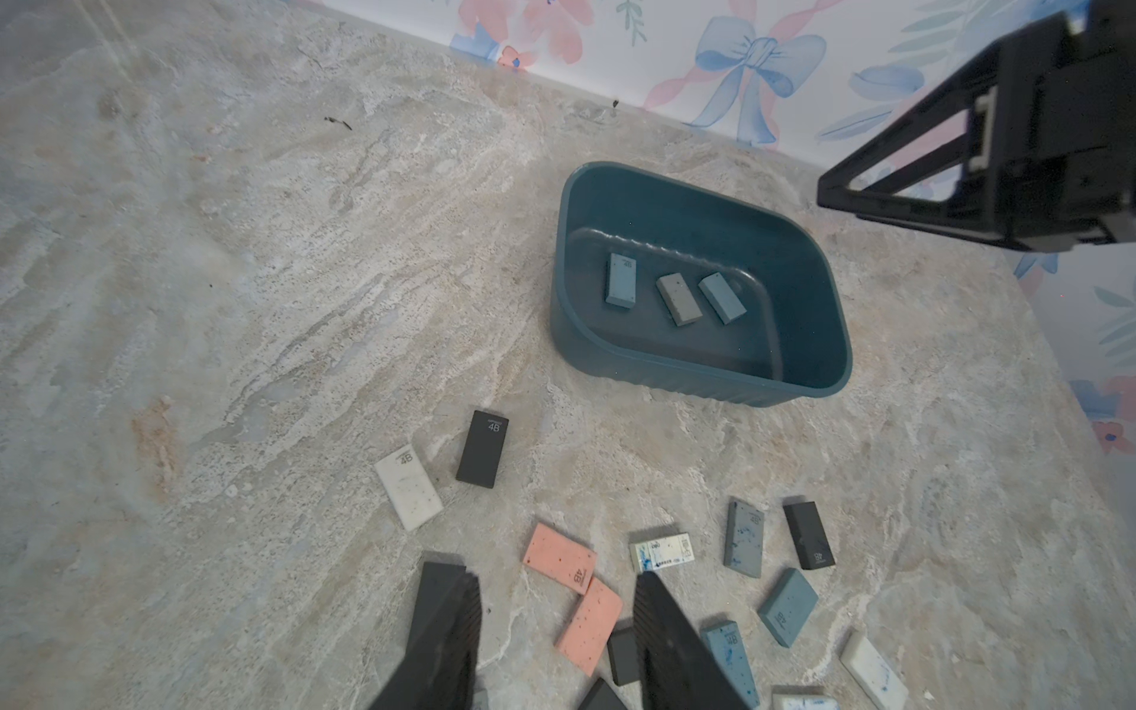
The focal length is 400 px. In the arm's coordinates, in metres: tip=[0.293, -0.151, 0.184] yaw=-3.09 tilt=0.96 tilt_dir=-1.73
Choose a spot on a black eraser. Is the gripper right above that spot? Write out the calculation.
Black eraser: pixel (625, 654)
Spot straight below the gripper: (482, 576)
Error right in the image ≈ 0.088 m
Error up in the image ≈ -0.041 m
Image right, in the arm's axes = (cos(yaw), sin(yaw)) = (cos(-3.09), sin(-3.09)) = (-0.999, -0.052)
Image up, in the arm's axes = (-sin(yaw), cos(yaw)) = (0.052, -0.999)
Move = error right · image right + error up · image up = 0.088 · (-0.999, -0.052) + (-0.041) · (0.052, -0.999) = (-0.090, 0.036) m
Goal = tip + move = (0.293, -0.151) + (-0.090, 0.036) = (0.203, -0.115) m
Distance to move = √((-0.090)² + 0.036²) = 0.097 m
Lined up (within 0.02 m)? 0.097 ≥ 0.02, so no
